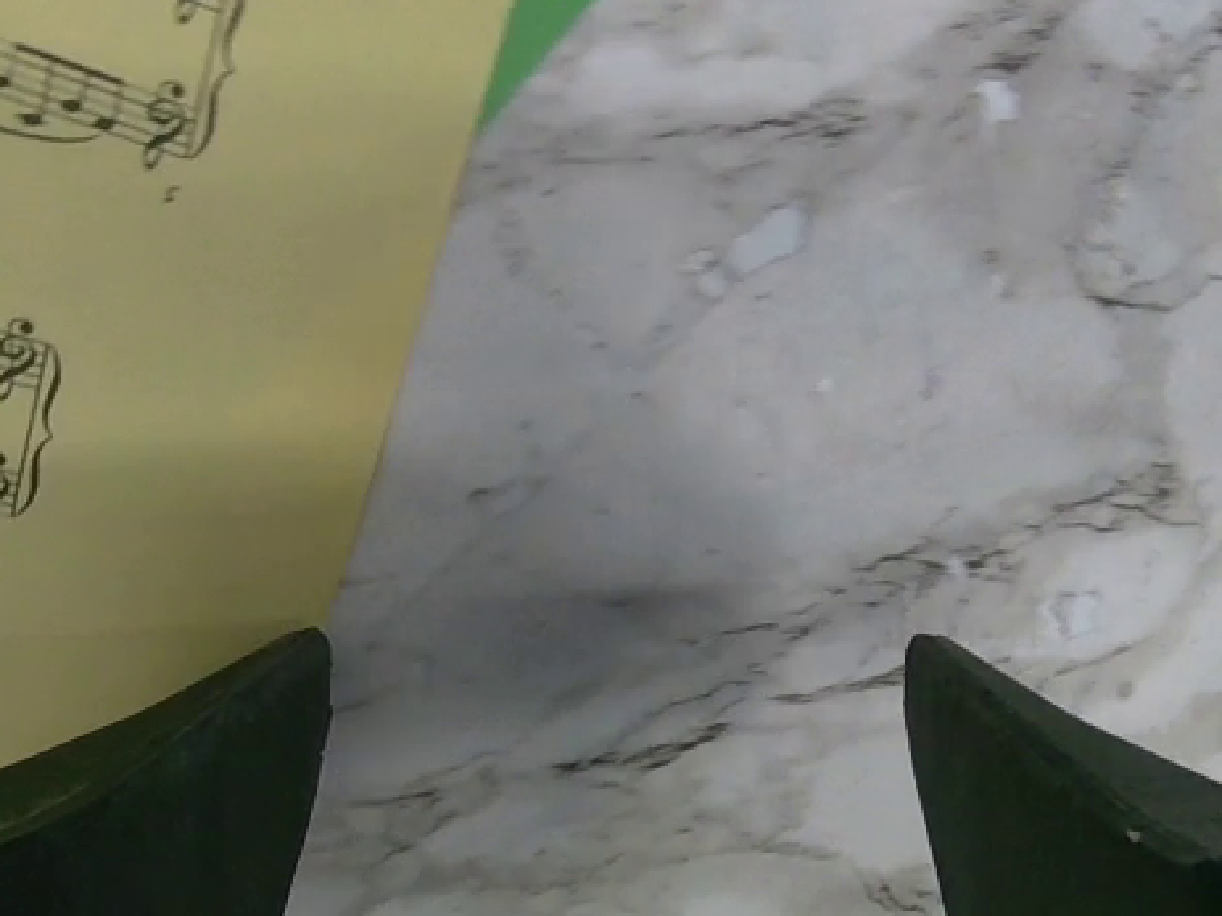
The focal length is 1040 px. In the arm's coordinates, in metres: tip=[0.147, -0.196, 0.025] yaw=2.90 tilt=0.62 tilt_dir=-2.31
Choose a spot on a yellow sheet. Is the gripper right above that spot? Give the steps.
Yellow sheet: at (138, 130)
Spot straight below the gripper: (583, 612)
Error right in the image ~ -0.054 m
Error up in the image ~ 0.071 m
Image right, in the arm's axes = (cos(yaw), sin(yaw)) = (cos(2.90), sin(2.90)) = (-0.971, 0.239)
Image up, in the arm's axes = (-sin(yaw), cos(yaw)) = (-0.239, -0.971)
Move = error right * image right + error up * image up = -0.054 * (-0.971, 0.239) + 0.071 * (-0.239, -0.971) = (0.035, -0.082) m
New position = tip + move = (0.147, -0.196) + (0.035, -0.082) = (0.182, -0.278) m
Distance to move = sqrt(0.035**2 + (-0.082)**2) = 0.089 m
Lined up (within 0.02 m)? 0.089 >= 0.02, so no
